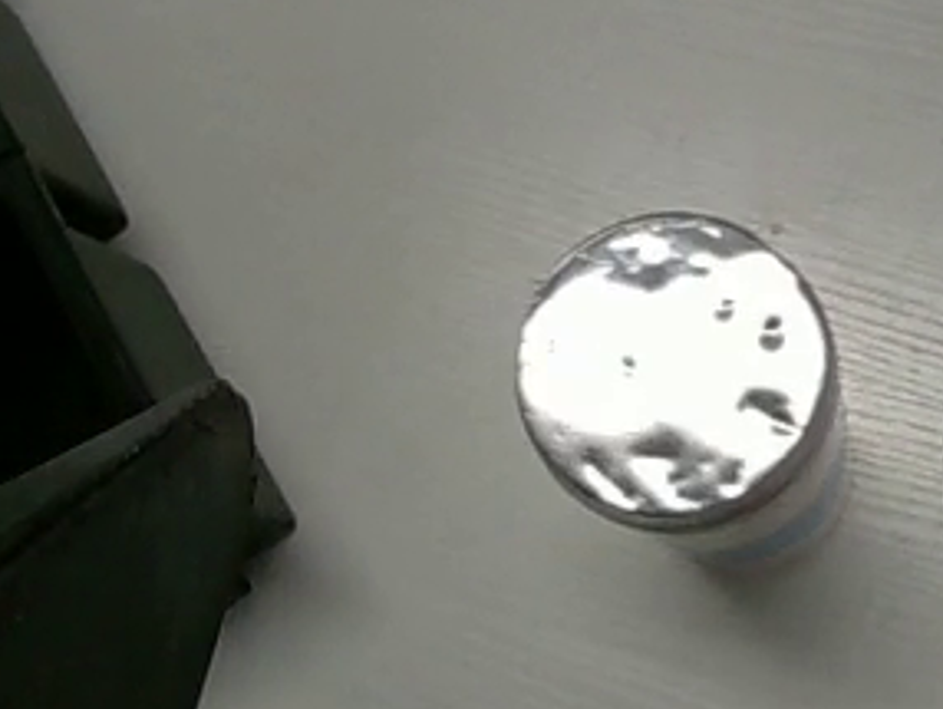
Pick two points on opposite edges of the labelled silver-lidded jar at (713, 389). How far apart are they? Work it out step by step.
Real span: about 5.9 cm
Edges: (516, 389), (842, 389)
Apparent span = 842 - 516 = 326 px
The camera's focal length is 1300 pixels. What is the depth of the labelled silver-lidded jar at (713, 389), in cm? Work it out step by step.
Distance from the camera = focal length * real span / apparent span = 1300 * 5.9 / 326 = 23.5 cm
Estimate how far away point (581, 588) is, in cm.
37.1
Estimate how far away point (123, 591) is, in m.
0.112
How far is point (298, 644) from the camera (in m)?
0.382
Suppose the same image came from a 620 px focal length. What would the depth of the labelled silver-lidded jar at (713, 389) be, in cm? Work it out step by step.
Distance from the camera = focal length * real span / apparent span = 620 * 5.9 / 326 = 11.2 cm
